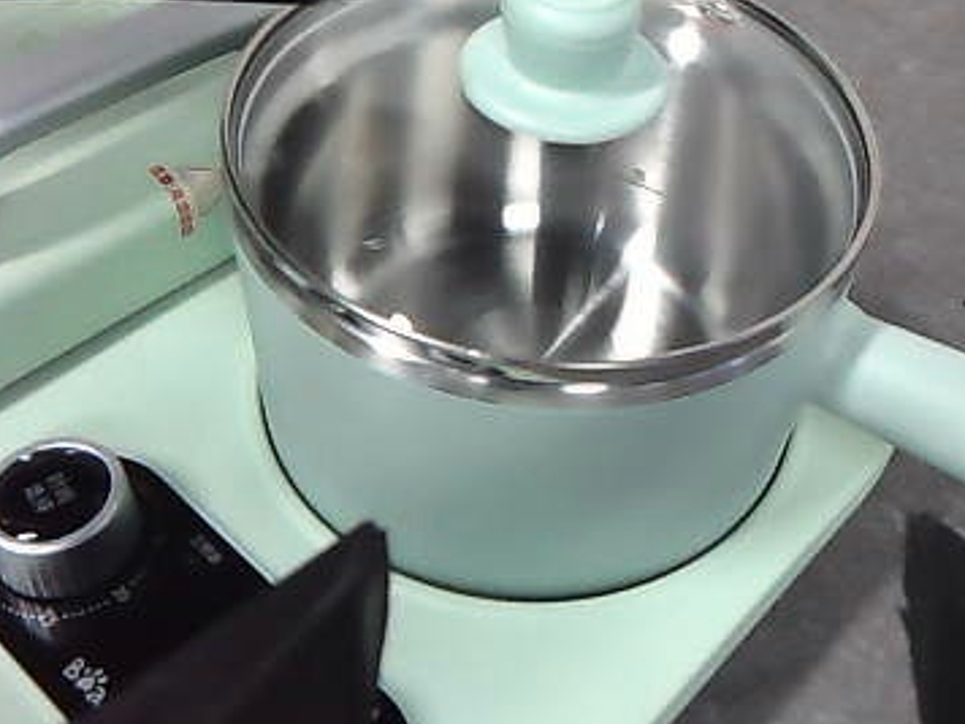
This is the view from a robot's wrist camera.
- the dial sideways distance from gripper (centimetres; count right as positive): -14
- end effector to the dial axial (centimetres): 14
